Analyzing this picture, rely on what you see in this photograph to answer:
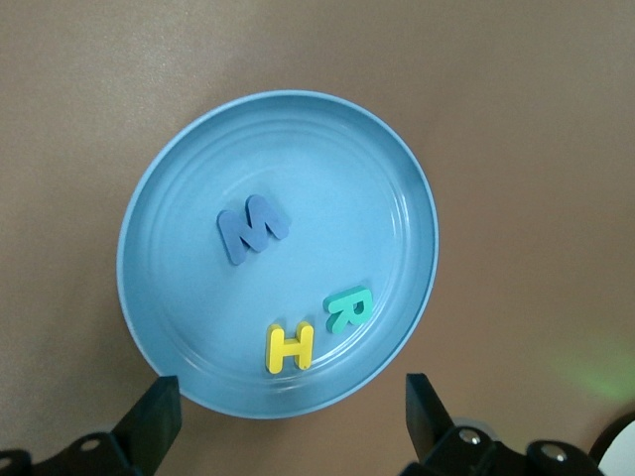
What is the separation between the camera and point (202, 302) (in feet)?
0.76

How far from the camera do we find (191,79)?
0.21 meters

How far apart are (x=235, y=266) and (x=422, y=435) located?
147mm

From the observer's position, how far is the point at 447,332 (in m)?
0.32

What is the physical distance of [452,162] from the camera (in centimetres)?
28.7

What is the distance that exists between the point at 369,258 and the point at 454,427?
0.16m

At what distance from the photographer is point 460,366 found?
0.33 meters

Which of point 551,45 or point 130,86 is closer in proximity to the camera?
point 130,86

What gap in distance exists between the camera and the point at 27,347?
0.20 m

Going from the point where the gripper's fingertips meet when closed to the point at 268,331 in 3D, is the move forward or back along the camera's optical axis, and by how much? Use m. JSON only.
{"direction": "forward", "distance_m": 0.085}

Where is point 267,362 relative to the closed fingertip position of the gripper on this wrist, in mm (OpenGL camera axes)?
(-23, -20, -86)

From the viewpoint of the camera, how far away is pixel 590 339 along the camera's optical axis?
393 millimetres

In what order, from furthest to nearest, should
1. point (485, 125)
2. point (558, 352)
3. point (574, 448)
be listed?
point (558, 352) > point (485, 125) > point (574, 448)

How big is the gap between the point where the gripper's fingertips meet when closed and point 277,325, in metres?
0.09

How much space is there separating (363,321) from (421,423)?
0.14 meters

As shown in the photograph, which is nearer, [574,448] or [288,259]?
[574,448]

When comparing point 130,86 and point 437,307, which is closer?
point 130,86

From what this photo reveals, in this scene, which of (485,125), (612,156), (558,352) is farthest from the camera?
(558,352)

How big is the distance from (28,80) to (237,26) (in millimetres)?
108

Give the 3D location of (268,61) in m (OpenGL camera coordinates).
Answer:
(-0.030, 0.104, -0.224)

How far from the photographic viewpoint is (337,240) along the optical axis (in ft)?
0.85

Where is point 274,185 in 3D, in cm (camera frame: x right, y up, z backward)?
(-2.8, 3.3, -23.5)

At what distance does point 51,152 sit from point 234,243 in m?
0.10

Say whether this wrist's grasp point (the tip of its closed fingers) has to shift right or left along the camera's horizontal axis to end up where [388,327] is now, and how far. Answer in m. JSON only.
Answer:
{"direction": "right", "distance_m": 0.060}

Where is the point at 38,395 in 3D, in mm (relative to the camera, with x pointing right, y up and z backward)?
(-154, -85, -209)

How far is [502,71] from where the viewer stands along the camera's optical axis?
28.8cm

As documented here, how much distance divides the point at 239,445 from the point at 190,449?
1.29 inches
